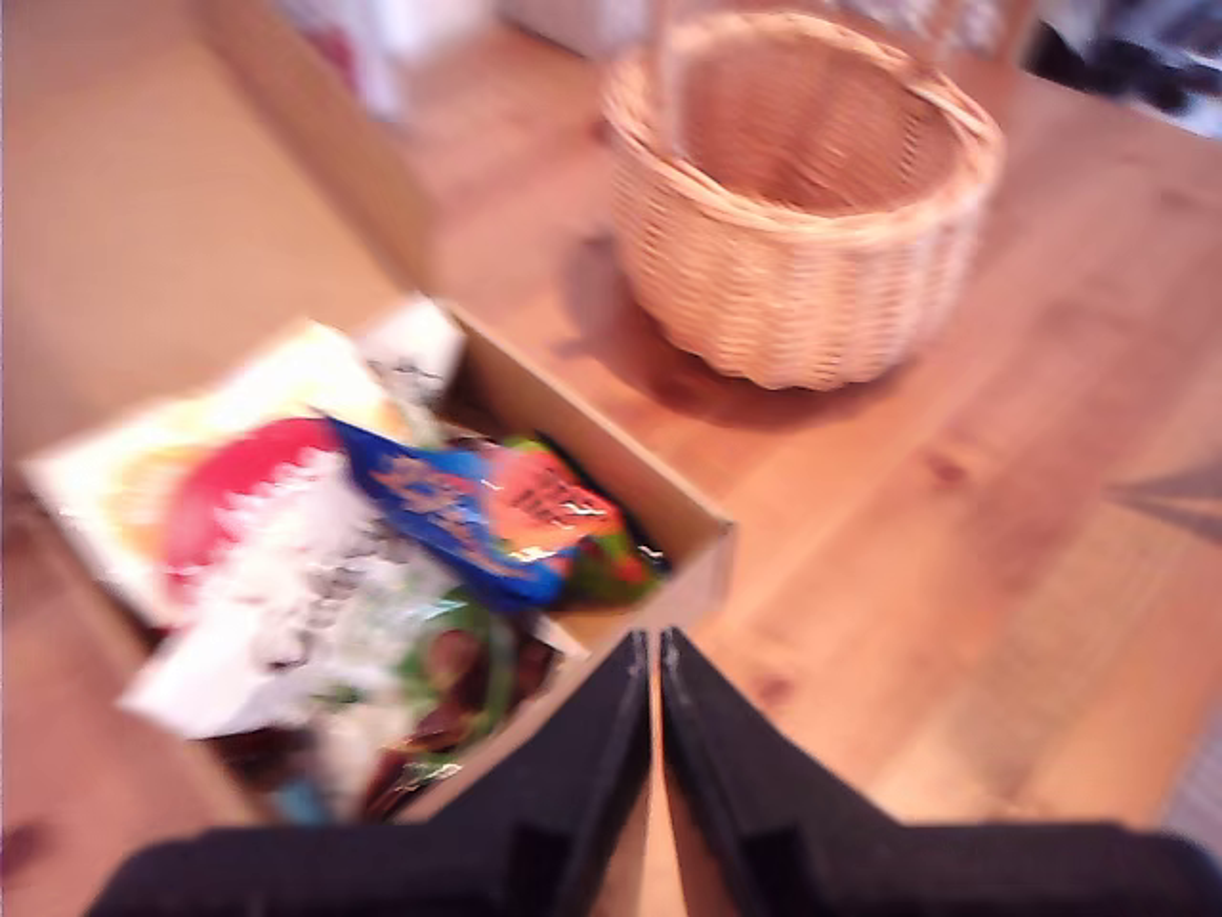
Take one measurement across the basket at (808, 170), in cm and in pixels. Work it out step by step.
Physical size ≈ 19.1 cm
Edges: (613, 194), (988, 194)
Apparent size = 988 - 613 = 375 px
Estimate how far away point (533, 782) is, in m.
0.09
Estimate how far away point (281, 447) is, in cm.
35.9
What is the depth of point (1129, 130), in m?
0.68
